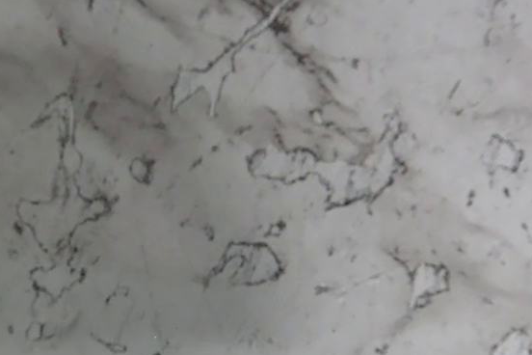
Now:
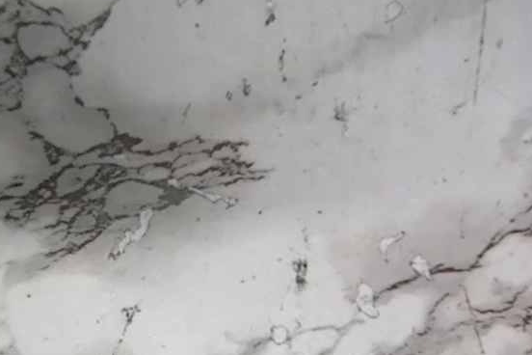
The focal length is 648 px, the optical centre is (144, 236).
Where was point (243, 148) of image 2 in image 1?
out of view
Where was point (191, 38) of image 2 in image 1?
out of view
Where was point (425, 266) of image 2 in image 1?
out of view
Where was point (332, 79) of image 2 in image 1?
out of view
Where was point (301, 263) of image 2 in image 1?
out of view
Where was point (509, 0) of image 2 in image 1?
out of view
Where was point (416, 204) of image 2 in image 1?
out of view
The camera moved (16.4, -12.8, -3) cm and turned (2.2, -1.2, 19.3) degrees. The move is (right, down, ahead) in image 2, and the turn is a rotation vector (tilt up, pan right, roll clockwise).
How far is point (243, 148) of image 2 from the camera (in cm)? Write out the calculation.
Same point in image 1: out of view, so can't triangulate
Depth by eye ≈ 17.5 cm
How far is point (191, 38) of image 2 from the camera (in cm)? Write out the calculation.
Same point in image 1: out of view, so can't triangulate
Depth by eye ≈ 17.1 cm
